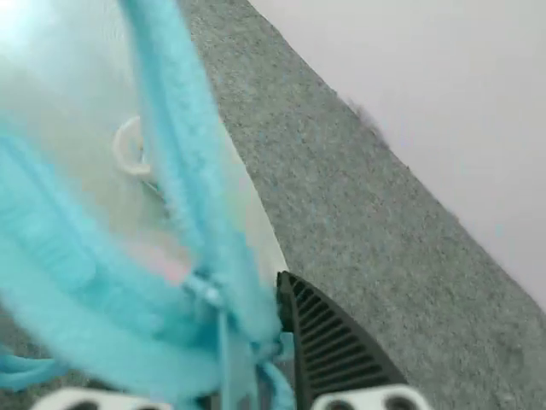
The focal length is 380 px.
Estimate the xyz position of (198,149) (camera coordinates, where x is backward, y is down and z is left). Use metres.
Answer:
(-0.098, -0.015, 0.021)

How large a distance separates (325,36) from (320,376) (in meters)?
0.414

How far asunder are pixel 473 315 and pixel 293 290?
0.315 meters

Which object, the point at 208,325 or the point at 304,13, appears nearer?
the point at 208,325

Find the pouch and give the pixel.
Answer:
(103, 196)

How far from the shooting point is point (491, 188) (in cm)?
39.8

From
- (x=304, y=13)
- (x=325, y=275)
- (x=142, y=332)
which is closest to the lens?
(x=142, y=332)

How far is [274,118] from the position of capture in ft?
1.306

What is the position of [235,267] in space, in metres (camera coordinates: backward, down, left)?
(-0.107, 0.017, 0.013)

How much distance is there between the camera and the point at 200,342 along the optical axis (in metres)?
0.103

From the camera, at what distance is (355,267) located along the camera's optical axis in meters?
0.338

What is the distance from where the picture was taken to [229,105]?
1.261 feet

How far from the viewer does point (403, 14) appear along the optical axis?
37.3 centimetres

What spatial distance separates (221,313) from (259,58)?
0.385 metres

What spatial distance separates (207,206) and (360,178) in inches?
12.48

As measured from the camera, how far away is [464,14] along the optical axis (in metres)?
0.342

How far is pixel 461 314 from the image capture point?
36.2 cm
